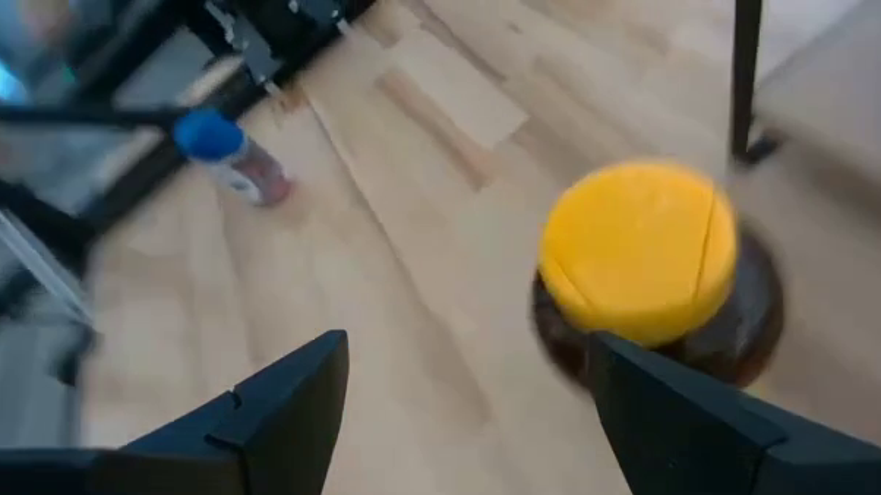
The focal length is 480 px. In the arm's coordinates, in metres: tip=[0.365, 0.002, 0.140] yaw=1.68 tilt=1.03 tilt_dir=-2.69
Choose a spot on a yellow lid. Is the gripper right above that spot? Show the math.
Yellow lid: pixel (638, 251)
Where the gripper would land: (608, 463)
Offset right in the picture: about 0.039 m
Offset up in the picture: about 0.023 m
Picture right, in the arm's axes = (cos(yaw), sin(yaw)) = (cos(1.68), sin(1.68)) = (-0.109, 0.994)
Picture up, in the arm's axes = (-sin(yaw), cos(yaw)) = (-0.994, -0.109)
Move = offset right * picture right + offset up * picture up = 0.039 * (-0.109, 0.994) + 0.023 * (-0.994, -0.109) = (-0.027, 0.036) m
New position = tip + move = (0.365, 0.002) + (-0.027, 0.036) = (0.338, 0.038) m
Length of the move = sqrt((-0.027)^2 + 0.036^2) = 0.045 m
Lined up (within 0.02 m)? 0.045 >= 0.02, so no
